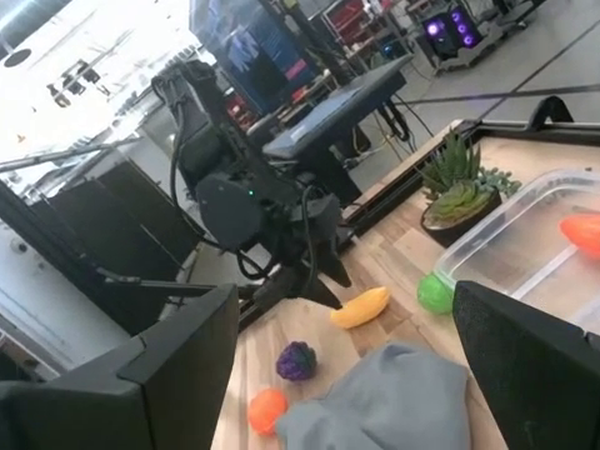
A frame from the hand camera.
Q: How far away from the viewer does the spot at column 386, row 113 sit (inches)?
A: Depth: 62.5 in.
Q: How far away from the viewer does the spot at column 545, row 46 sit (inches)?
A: Depth: 132.6 in.
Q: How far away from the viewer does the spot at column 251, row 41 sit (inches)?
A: Depth: 45.1 in.
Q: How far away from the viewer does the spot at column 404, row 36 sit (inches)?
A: Depth: 189.8 in.
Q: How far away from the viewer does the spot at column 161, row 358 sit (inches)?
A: Depth: 2.6 in.
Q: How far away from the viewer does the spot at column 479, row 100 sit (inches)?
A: Depth: 135.6 in.
